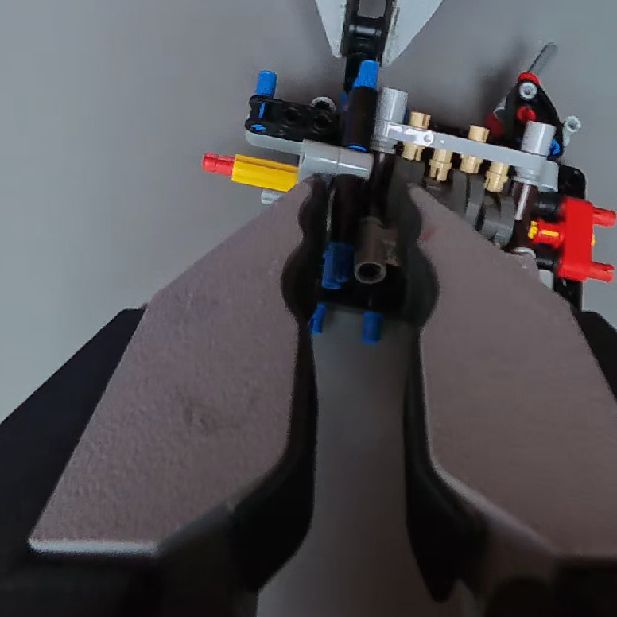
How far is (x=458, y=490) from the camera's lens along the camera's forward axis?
70 millimetres

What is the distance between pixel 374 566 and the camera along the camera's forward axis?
0.559 feet

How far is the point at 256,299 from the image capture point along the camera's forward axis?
9.8 centimetres

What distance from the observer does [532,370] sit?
3.29 inches

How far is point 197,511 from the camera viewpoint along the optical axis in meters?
0.071

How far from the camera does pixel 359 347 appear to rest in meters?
0.179
